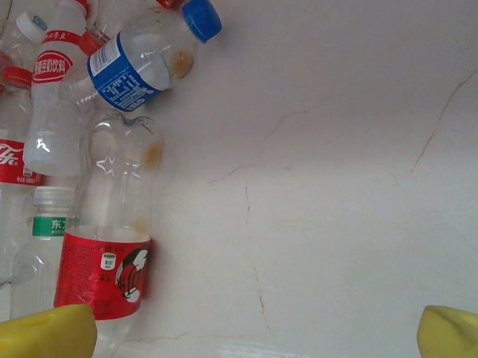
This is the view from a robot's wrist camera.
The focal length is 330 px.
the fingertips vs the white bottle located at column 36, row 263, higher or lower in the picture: lower
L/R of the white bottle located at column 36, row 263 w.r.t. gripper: left
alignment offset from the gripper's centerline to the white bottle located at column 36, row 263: 20 centimeters to the left, then 11 centimeters down
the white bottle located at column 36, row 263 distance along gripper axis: 18 centimeters
